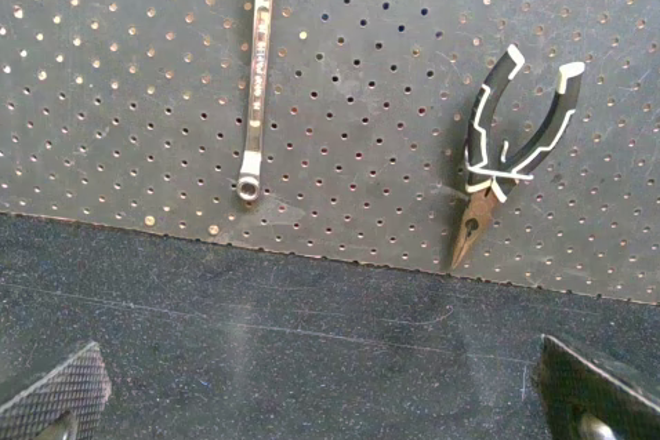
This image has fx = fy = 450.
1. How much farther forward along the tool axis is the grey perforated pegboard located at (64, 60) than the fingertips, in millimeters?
247 mm.
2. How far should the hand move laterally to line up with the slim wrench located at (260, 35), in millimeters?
Probably 49 mm left.
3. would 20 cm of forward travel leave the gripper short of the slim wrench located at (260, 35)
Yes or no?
yes
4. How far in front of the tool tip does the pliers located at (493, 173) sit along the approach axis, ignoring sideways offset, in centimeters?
21.5 cm along the approach axis.
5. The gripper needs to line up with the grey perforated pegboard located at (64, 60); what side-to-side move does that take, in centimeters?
It comes to 19.3 cm left.
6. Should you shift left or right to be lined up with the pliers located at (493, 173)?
Right, as far as I can tell.
